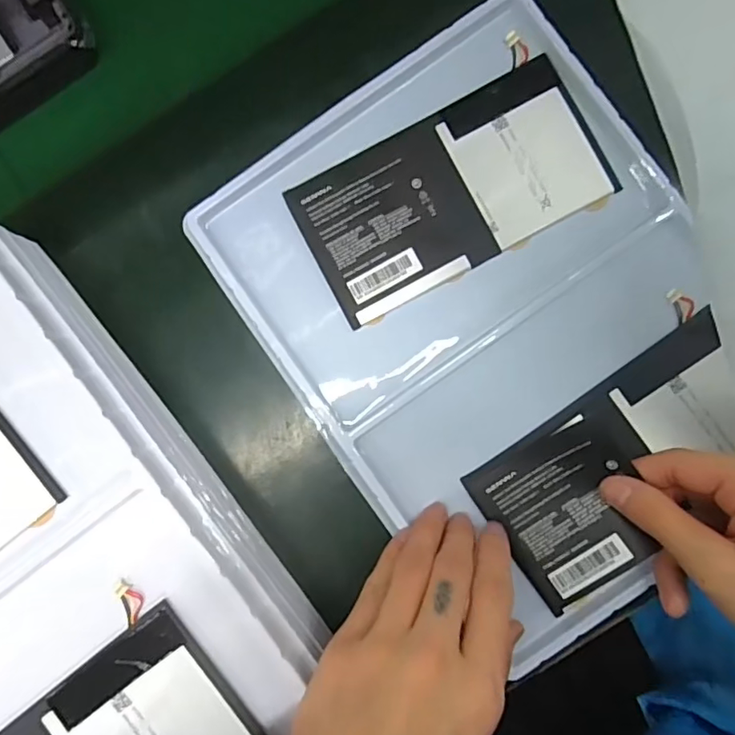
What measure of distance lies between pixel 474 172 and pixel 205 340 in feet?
0.611

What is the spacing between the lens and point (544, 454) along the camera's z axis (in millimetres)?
303

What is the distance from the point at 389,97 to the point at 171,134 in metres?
0.136

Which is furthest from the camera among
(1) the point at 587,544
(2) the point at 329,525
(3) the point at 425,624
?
(2) the point at 329,525

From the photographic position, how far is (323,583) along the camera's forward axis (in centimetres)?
31.7

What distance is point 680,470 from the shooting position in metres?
0.269

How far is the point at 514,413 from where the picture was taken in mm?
312

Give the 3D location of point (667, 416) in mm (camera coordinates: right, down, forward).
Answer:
(170, 28, 307)

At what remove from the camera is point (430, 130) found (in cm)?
31.9

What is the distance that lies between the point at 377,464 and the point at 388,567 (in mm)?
58

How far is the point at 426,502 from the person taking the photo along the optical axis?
31.1 cm

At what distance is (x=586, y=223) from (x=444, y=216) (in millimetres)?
80

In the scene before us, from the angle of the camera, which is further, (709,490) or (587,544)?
(587,544)

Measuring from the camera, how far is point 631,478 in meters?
0.281

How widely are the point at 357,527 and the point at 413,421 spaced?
0.240 ft

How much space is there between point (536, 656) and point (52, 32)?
0.452 metres

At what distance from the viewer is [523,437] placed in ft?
1.016

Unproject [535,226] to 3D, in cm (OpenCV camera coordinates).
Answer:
(9.7, -8.2, 31.4)

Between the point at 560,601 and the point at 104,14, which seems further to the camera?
the point at 104,14

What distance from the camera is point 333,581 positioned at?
12.51 inches

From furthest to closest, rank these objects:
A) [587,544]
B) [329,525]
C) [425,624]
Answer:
[329,525] > [587,544] > [425,624]

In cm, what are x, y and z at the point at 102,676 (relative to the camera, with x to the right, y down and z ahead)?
(-12.7, 14.8, 25.8)

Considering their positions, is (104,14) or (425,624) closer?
(425,624)
